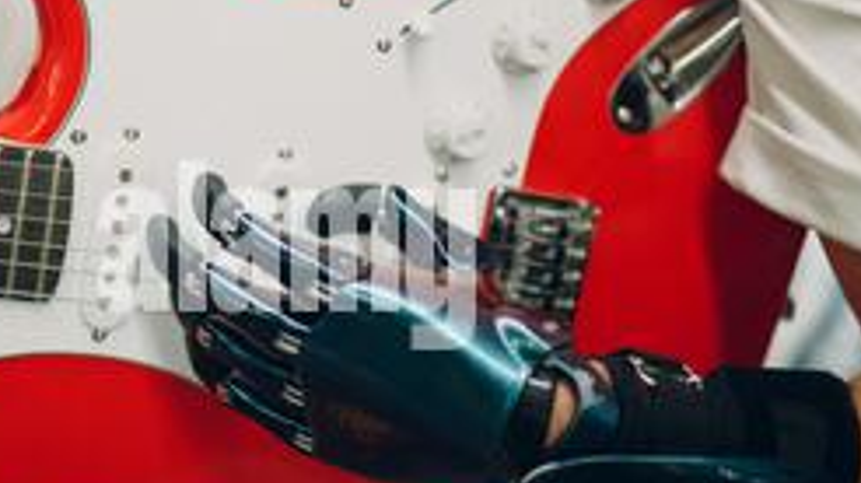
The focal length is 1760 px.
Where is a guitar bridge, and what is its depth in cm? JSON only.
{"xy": [540, 253], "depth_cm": 64.2}
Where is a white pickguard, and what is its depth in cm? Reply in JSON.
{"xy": [274, 89], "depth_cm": 63.0}
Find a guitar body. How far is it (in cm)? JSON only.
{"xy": [281, 131], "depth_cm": 63.4}
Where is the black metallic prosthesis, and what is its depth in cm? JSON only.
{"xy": [495, 393], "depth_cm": 59.7}
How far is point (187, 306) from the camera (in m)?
0.625
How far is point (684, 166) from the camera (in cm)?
66.0
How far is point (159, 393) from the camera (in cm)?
65.0
